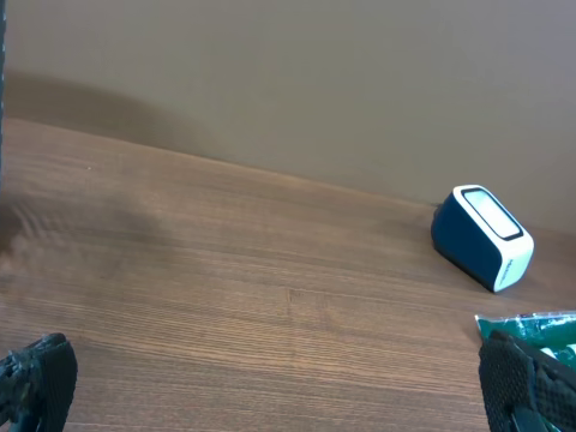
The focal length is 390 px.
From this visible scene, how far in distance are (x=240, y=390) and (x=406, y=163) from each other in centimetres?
48.2

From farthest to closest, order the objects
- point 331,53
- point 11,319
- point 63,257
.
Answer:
point 331,53, point 63,257, point 11,319

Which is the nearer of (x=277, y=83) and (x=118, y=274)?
(x=118, y=274)

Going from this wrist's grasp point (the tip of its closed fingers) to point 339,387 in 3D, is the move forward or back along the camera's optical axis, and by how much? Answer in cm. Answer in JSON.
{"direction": "forward", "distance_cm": 20.8}

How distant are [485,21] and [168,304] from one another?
54.9 cm

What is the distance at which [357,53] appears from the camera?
55.1 centimetres

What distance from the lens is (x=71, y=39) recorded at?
51.7 centimetres

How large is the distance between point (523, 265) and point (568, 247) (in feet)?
0.82

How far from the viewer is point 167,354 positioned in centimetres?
28.6

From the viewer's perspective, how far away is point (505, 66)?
573 millimetres

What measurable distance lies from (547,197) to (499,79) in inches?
9.85

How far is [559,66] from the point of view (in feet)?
1.90

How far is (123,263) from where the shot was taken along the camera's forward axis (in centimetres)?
35.6

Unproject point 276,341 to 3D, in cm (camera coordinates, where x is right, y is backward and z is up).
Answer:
(-1.0, -32.6, -10.5)

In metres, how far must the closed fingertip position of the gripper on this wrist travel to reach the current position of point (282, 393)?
0.21

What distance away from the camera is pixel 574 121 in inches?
24.58

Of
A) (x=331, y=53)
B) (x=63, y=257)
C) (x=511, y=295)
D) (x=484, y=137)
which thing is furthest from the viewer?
(x=484, y=137)

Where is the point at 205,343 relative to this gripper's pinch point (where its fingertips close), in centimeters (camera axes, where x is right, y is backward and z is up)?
(-6.1, -20.8, -6.6)

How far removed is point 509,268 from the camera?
0.47 meters

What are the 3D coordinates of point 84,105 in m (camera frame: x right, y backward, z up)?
(-0.299, -0.562, 0.163)

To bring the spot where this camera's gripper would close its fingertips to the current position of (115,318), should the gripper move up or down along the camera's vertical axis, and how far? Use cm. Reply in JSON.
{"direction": "down", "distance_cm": 4.6}

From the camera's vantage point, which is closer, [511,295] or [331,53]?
[511,295]

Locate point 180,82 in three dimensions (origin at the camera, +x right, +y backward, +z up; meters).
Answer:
(-0.155, -0.556, 0.193)

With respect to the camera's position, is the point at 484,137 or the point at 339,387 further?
the point at 484,137

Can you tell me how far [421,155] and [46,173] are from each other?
1.773 ft

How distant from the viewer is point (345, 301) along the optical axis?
395mm

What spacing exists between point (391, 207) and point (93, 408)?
19.98 inches
